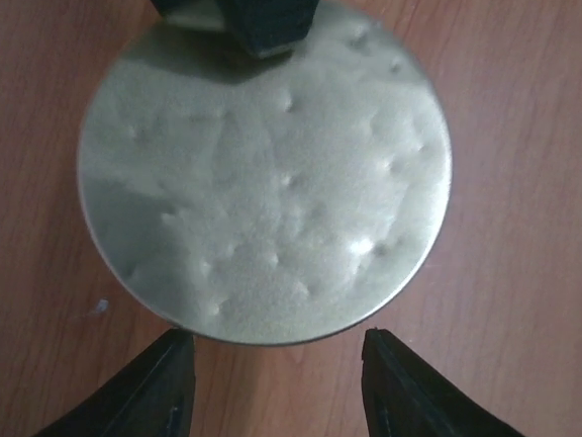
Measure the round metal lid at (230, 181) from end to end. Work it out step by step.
Actual size ≈ 8.0 cm
Opposite edges: (82, 201), (450, 153)
Apparent size = √((450 - 82)² + (201 - 153)²) = 371 px
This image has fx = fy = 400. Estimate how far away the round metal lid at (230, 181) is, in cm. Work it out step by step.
Depth = focal length × actual size / apparent size = 400 × 8.0 / 371 = 8.6 cm
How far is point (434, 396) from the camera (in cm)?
6.1
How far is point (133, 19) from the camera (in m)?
0.160
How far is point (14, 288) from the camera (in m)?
0.151
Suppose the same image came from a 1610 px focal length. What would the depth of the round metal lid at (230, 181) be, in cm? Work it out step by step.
Depth = focal length × actual size / apparent size = 1610 × 8.0 / 371 = 34.7 cm
